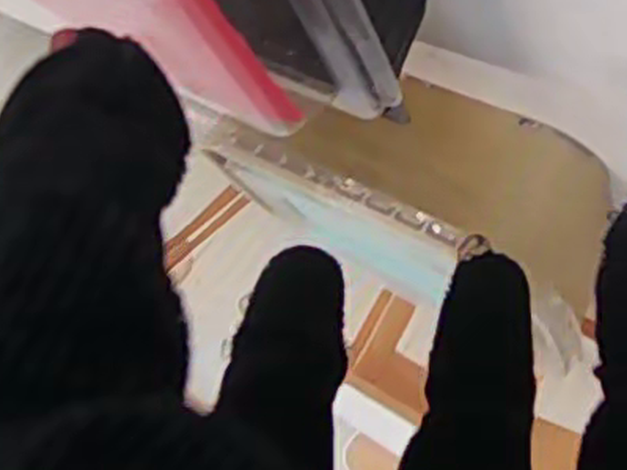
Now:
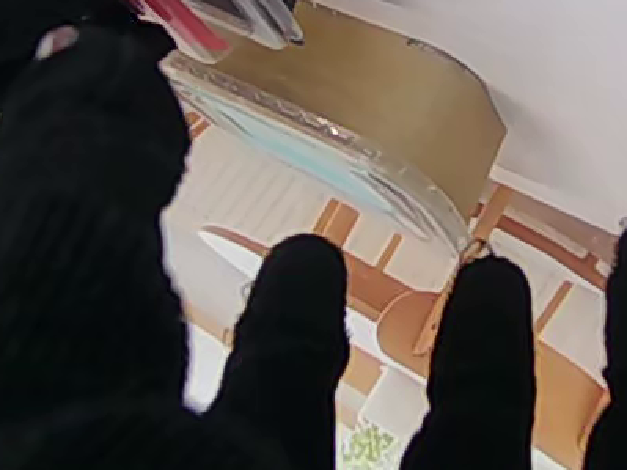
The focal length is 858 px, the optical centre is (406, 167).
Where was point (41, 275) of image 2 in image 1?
on the gripper
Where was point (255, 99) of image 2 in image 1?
[338, 189]
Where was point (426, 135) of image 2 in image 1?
[541, 233]
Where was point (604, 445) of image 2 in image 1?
on the gripper
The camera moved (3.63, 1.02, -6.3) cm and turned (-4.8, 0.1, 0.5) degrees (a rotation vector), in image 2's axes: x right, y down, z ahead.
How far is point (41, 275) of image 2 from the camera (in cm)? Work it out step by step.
Same point in image 1: it moves with the camera, so can't triangulate
Depth by eye ~ 6.9 cm
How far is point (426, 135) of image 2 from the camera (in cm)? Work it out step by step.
Same point in image 1: (541, 233)
Lens distortion: small
With the camera's turn undone = (541, 233) rotated by (4.8, -0.1, -0.5) degrees = (539, 160)
Shift in x = 539 - 426 = 113 px
Pixels from centre = 539 - 406 = 133 px
Depth = (focal length * move right - pixels from centre * move ahead) / shift = (858 * 3.63 - 133 * (-6.3)) / 113 = (3114.54 - (-837.9)) / 113 = 3952.44 / 113 = 35.0 cm
